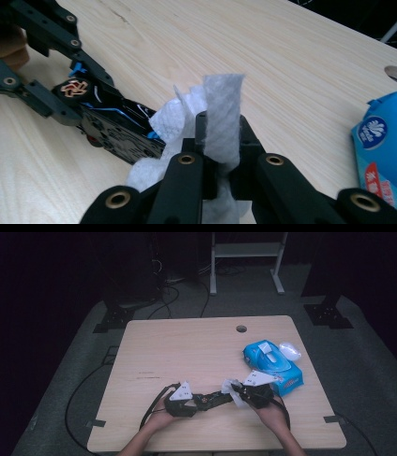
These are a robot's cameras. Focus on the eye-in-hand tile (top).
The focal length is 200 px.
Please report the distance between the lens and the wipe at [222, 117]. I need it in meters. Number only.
0.073

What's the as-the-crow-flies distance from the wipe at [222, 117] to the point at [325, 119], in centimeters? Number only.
21.0

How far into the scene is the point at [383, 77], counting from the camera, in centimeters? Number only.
29.6

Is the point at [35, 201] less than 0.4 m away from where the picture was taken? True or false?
True

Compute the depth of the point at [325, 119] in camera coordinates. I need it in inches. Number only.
9.1

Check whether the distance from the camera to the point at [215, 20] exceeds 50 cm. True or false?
False

